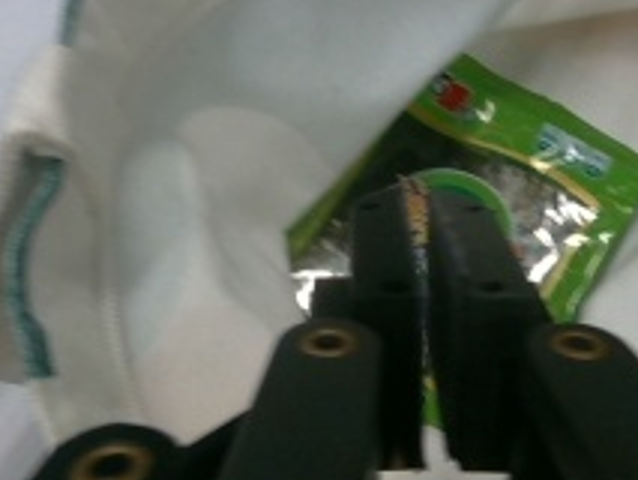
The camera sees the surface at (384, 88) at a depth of 8.4in.
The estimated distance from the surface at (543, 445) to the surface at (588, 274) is 6.4in.
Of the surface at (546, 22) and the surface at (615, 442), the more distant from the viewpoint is the surface at (546, 22).
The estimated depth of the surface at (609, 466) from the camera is 2.2in.
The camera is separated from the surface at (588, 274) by 8.7in.
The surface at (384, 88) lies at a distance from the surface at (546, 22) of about 3.8in.
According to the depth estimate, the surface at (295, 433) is 2.5in from the camera.
